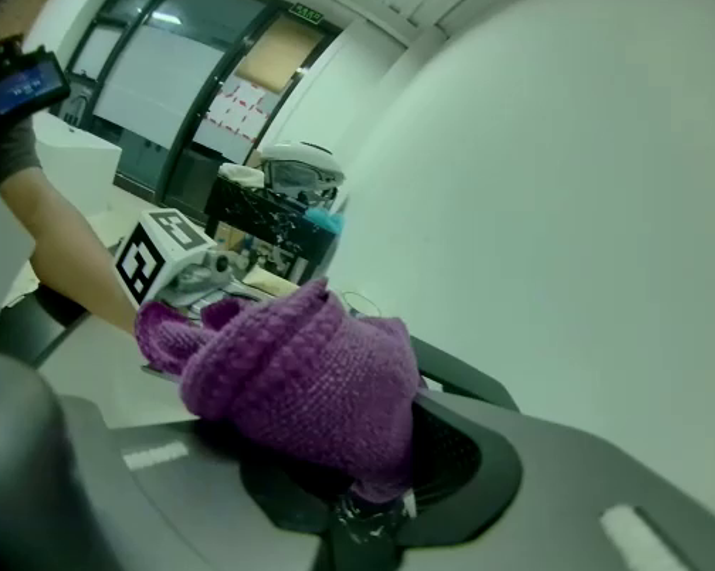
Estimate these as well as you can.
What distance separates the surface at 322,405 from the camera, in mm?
That's 65 mm.
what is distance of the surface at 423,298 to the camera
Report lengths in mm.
I'd estimate 303 mm.
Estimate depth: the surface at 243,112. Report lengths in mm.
1774 mm or so.
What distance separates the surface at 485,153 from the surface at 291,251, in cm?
Approximately 75.5 cm.
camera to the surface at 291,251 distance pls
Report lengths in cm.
Maybe 86.1 cm.
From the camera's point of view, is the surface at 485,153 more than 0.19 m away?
yep
